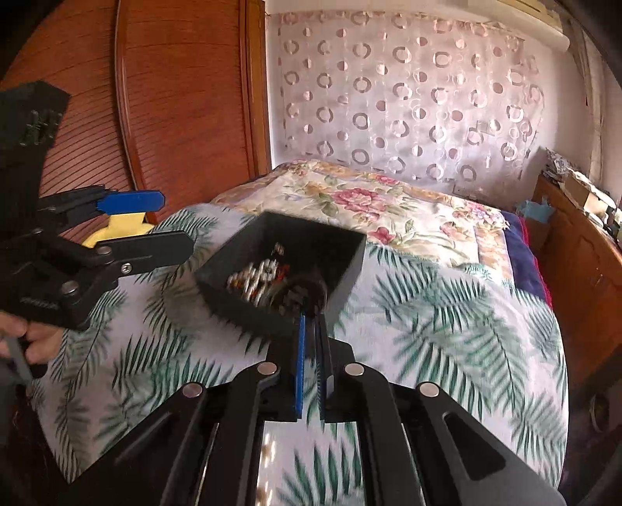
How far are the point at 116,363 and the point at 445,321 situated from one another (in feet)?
1.164

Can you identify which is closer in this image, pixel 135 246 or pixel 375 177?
pixel 135 246

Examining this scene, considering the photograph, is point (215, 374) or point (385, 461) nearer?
point (385, 461)

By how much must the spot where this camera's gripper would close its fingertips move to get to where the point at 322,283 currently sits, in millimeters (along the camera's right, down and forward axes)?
(10, -19, 75)

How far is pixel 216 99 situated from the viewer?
0.888 metres

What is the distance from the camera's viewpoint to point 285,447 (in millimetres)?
136

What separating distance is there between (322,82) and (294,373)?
7.174 feet

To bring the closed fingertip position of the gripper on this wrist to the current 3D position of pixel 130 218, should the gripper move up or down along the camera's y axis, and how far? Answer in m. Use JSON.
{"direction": "up", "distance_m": 0.159}

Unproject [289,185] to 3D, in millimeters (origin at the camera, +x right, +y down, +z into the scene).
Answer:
(-102, -375, 1129)

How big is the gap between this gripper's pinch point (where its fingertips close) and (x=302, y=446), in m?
0.098

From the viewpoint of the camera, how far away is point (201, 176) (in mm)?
1003

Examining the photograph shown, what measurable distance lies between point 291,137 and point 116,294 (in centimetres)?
218.4

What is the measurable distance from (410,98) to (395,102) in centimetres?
12.8

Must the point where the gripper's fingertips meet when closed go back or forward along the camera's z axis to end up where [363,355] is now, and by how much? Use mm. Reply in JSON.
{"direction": "forward", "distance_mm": 67}

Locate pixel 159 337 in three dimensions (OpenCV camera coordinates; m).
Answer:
(-0.159, 0.079, 0.209)

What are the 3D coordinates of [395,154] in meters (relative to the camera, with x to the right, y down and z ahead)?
(0.712, -0.895, 1.751)

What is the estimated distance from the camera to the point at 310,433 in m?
0.146

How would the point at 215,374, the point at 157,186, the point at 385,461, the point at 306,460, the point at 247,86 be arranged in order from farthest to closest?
the point at 247,86 → the point at 157,186 → the point at 215,374 → the point at 306,460 → the point at 385,461

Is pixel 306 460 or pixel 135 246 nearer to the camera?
pixel 135 246

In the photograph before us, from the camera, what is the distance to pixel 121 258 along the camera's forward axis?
0.084 metres

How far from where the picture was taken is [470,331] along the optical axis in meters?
0.203

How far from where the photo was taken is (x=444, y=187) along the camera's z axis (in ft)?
5.616

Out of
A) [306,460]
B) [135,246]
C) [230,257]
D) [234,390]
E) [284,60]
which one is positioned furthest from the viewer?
[284,60]

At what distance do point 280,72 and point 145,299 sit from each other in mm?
2271

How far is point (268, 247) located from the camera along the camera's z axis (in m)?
0.299

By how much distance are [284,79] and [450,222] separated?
186.8 centimetres

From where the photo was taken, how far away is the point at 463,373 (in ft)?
0.554
